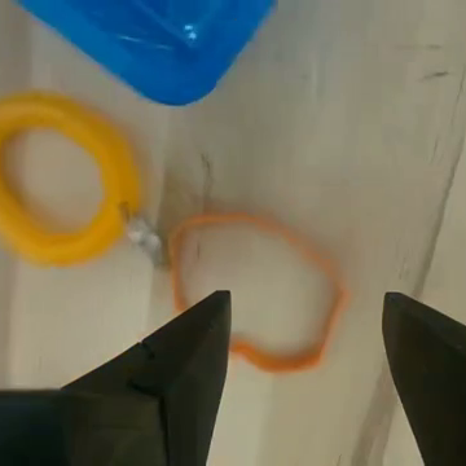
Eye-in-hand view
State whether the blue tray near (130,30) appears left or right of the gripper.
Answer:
Left for the blue tray near (130,30).
